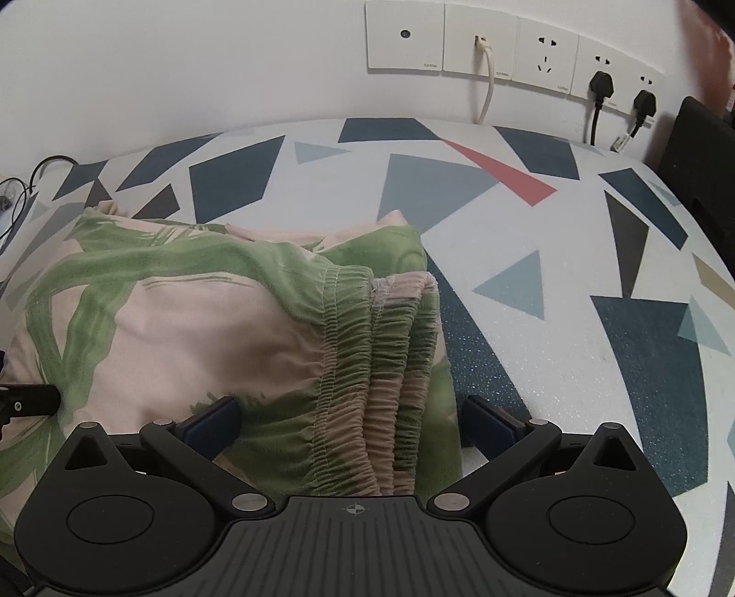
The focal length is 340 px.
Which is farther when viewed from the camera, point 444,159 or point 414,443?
point 444,159

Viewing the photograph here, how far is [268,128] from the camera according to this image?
1.198ft

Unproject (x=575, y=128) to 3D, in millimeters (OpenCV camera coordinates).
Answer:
(305, -257, 338)

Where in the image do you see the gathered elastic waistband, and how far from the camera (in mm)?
(372, 358), 134 mm

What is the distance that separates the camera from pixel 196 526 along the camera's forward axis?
47 mm

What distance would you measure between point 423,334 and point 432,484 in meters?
0.063

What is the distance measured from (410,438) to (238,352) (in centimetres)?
8.4

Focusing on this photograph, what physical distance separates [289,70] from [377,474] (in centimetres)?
41.8

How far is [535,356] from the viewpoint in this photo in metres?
0.167

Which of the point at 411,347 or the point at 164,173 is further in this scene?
the point at 164,173

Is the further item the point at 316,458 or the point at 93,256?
the point at 93,256

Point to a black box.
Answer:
[703,151]

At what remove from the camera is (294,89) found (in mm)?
346

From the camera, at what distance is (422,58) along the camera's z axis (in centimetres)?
30.4

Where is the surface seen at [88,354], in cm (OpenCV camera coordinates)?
(-14.5, 2.0, 14.8)

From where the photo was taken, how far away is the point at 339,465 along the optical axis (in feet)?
0.385

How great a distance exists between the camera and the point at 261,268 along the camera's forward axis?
0.158m

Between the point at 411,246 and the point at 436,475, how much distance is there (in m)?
0.115

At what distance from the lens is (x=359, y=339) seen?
0.449ft
